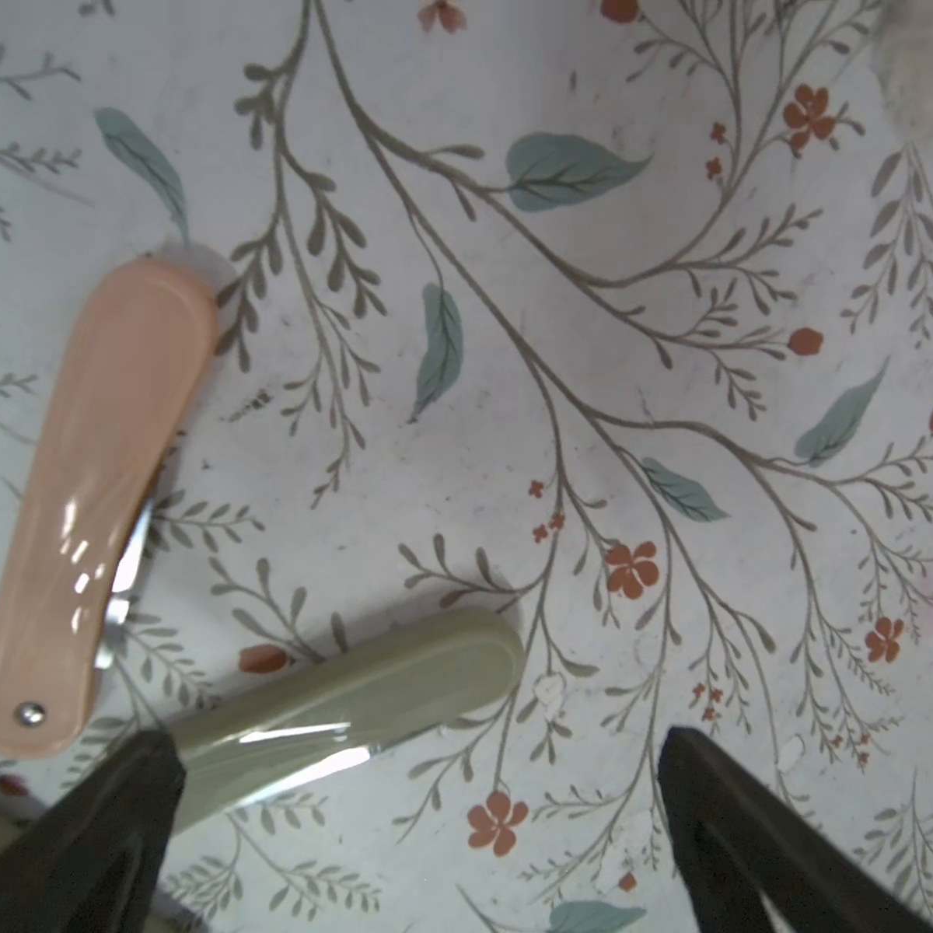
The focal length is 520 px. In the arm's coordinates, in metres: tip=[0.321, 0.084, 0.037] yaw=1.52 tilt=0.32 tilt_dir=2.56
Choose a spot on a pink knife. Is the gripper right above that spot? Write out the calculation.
Pink knife: pixel (102, 501)
Spot straight below the gripper: (413, 671)
Gap right in the image ~ -0.060 m
Gap up in the image ~ 0.042 m
Image right, in the arm's axes = (cos(yaw), sin(yaw)) = (cos(1.52), sin(1.52)) = (0.051, 0.999)
Image up, in the arm's axes = (-sin(yaw), cos(yaw)) = (-0.999, 0.051)
Move = gap right * image right + gap up * image up = -0.060 * (0.051, 0.999) + 0.042 * (-0.999, 0.051) = (-0.045, -0.058) m
Goal = tip + move = (0.321, 0.084) + (-0.045, -0.058) = (0.276, 0.026) m
Length of the move = sqrt((-0.045)**2 + (-0.058)**2) = 0.073 m
Lined up (within 0.02 m)? 0.073 >= 0.02, so no
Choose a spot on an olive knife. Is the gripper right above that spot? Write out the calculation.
Olive knife: pixel (351, 694)
Spot straight below the gripper: (413, 671)
Gap right in the image ~ -0.015 m
Gap up in the image ~ -0.005 m
Image right, in the arm's axes = (cos(yaw), sin(yaw)) = (cos(1.52), sin(1.52)) = (0.051, 0.999)
Image up, in the arm's axes = (-sin(yaw), cos(yaw)) = (-0.999, 0.051)
Move = gap right * image right + gap up * image up = -0.015 * (0.051, 0.999) + (-0.005) * (-0.999, 0.051) = (0.004, -0.015) m
Goal = tip + move = (0.321, 0.084) + (0.004, -0.015) = (0.325, 0.069) m
Length of the move = sqrt(0.004**2 + (-0.015)**2) = 0.016 m
Lined up (within 0.02 m)? 0.016 < 0.02, so yes
